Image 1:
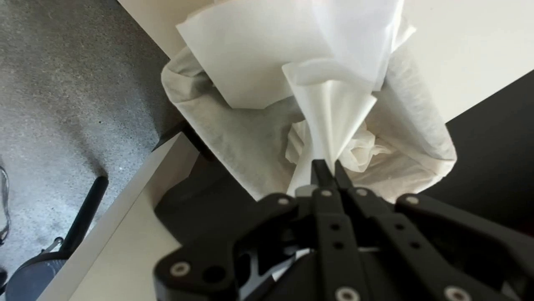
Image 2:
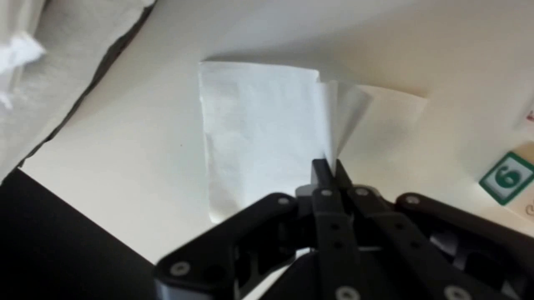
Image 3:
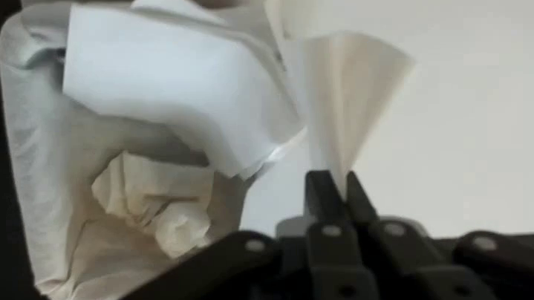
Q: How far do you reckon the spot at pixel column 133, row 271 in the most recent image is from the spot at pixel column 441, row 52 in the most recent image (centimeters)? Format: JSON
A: {"answer_cm": 24.8}
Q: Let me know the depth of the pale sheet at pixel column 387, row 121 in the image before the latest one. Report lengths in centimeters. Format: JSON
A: {"answer_cm": 19.7}
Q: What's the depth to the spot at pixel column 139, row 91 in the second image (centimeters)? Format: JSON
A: {"answer_cm": 20.2}
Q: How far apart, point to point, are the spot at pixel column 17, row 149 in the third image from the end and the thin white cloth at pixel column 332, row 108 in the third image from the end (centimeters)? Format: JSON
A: {"answer_cm": 142.2}
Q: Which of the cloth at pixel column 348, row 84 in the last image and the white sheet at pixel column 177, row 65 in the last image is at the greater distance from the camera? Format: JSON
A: {"answer": "white sheet"}
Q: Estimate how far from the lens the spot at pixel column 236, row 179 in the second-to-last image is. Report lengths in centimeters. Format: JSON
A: {"answer_cm": 21.5}
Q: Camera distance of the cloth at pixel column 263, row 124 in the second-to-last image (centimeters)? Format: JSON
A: {"answer_cm": 19.3}
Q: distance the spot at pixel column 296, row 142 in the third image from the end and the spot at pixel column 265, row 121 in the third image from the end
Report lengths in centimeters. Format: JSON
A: {"answer_cm": 3.4}
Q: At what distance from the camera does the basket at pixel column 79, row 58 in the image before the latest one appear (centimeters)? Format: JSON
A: {"answer_cm": 10.7}
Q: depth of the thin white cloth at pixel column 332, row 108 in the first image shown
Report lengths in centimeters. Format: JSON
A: {"answer_cm": 16.1}
